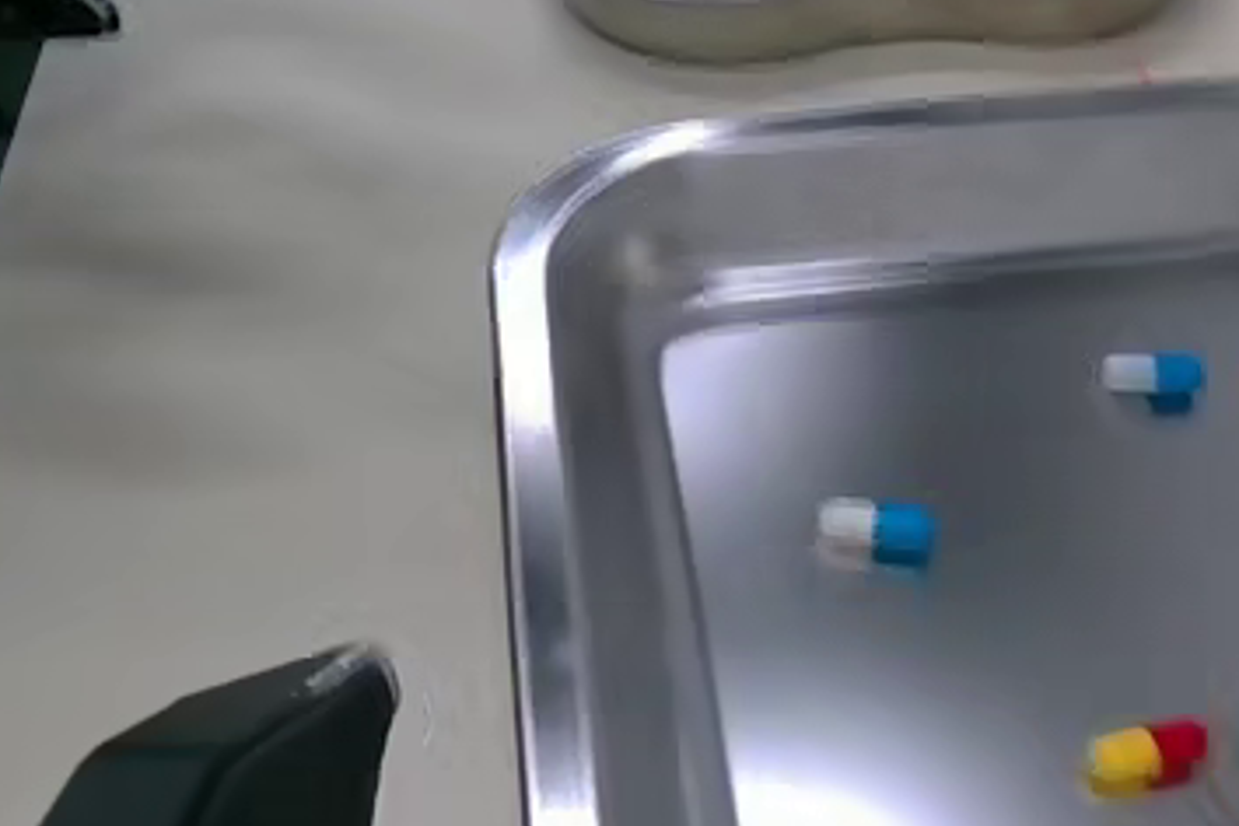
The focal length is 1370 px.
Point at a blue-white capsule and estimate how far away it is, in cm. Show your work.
Location: (887, 533)
Edge pixels: (816, 523), (931, 539)
Size in pixels = √((931 − 816)² + (539 − 523)²) = 116 px
Physical size ≈ 2.2 cm
Distance = focal length × physical size ÷ size in pixels = 1370 × 2.2 ÷ 116 = 26.0 cm
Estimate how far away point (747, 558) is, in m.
0.258
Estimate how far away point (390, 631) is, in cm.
24.2
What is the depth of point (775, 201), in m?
0.283
